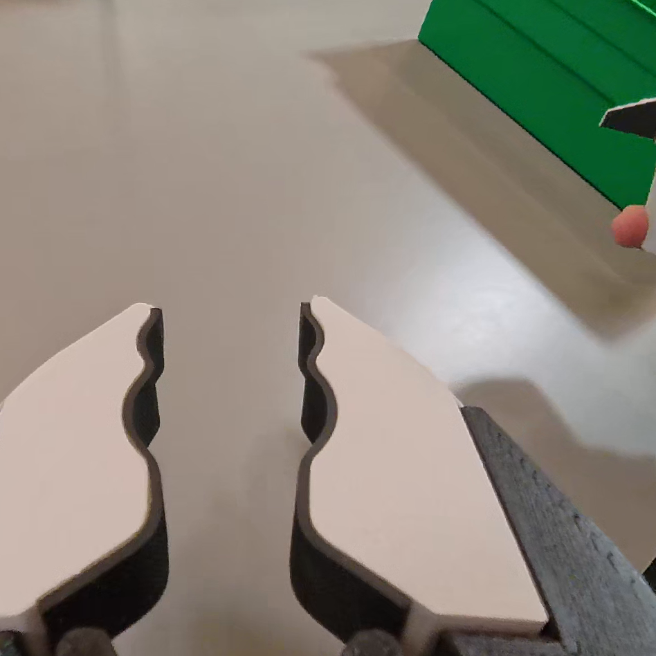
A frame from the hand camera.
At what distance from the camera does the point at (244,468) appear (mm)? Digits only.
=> 206
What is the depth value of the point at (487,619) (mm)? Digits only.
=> 65
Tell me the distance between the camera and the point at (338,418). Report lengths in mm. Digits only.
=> 91
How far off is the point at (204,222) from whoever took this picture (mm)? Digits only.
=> 278
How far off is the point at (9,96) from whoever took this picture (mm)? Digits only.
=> 278
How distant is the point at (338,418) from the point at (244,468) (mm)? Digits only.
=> 126
